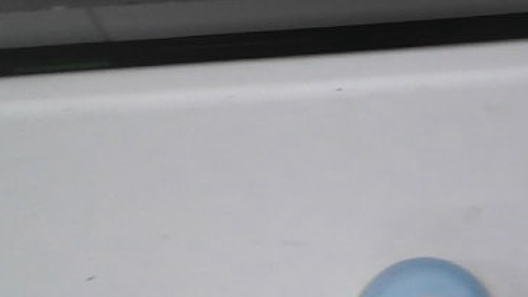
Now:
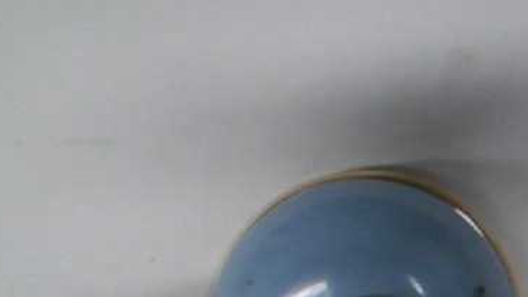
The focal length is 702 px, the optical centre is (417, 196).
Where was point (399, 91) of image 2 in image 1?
[442, 225]
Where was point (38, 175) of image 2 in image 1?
[262, 258]
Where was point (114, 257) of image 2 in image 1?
out of view
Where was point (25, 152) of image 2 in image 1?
[257, 247]
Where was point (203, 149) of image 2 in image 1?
[344, 249]
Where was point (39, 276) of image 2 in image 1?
out of view
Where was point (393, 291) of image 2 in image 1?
out of view
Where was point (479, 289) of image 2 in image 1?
out of view
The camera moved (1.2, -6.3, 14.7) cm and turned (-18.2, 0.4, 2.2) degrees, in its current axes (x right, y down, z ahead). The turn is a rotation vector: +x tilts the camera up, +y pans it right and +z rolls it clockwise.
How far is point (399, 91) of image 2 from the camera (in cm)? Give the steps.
In image 1: (442, 225)
Lens distortion: small
Without the rotation = (442, 225) rotated by (18.2, -0.4, -2.2) degrees = (435, -4)
Disparity in y = -4 - 91 = -95 px
Pixels from centre = -4 - 196 = -200 px
Depth = (focal length · move down - pixels from centre · move ahead) / disparity = (702 · (-6.3) - (-200) · 14.7) / (-95) = (-4422.6 - (-2940)) / (-95) = -1482.6 / (-95) = 15.6 cm
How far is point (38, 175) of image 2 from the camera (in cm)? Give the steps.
In image 1: (262, 258)
Lens distortion: small
Without the rotation = (262, 258) rotated by (18.2, -0.4, -2.2) degrees = (252, 38)
Disparity in x = 252 - 38 = 214 px
Pixels from centre = 252 - 417 = -165 px
Depth = (focal length · move right - pixels from centre · move ahead) / disparity = (702 · 1.2 - (-165) · 14.7) / 214 = (842.4 - (-2425.5)) / 214 = 3267.9 / 214 = 15.3 cm
